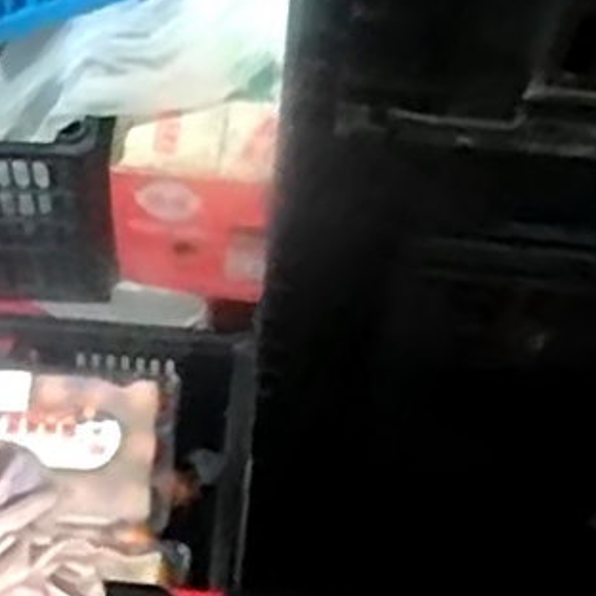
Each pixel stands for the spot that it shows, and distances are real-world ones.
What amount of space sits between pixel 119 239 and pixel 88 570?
0.849 metres

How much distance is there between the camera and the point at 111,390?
3.628ft

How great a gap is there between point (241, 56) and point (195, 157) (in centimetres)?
13.6

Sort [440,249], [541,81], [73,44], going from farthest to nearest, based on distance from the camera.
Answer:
[73,44] > [440,249] > [541,81]

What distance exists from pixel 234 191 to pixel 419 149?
81.2 centimetres

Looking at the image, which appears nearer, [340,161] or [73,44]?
[340,161]

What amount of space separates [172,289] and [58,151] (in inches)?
10.07

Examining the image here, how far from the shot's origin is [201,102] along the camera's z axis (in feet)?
3.975

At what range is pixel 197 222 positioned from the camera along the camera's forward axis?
1213 mm

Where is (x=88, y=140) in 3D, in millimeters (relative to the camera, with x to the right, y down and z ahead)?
(-211, -159, 1161)

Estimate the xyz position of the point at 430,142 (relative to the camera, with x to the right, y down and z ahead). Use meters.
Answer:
(0.043, -0.050, 0.378)

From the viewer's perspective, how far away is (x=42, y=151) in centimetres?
114.5

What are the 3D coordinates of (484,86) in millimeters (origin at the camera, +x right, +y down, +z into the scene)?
(58, -67, 369)

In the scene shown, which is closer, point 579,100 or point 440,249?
point 579,100

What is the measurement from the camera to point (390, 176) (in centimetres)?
39.2

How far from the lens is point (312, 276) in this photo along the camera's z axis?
17.14 inches

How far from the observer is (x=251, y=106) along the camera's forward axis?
4.026ft

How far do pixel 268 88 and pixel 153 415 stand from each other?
14.80 inches

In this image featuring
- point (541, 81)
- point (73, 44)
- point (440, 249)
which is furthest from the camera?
point (73, 44)

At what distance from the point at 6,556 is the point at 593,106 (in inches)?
10.41

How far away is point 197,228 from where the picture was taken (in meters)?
1.215

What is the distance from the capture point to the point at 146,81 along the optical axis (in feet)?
3.914
